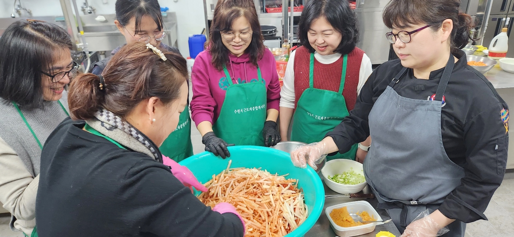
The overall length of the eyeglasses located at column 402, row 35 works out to 0.12 m.
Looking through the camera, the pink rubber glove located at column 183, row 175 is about 1.06 m away.
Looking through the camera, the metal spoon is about 1.04 m away.
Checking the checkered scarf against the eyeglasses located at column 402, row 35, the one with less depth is the checkered scarf.
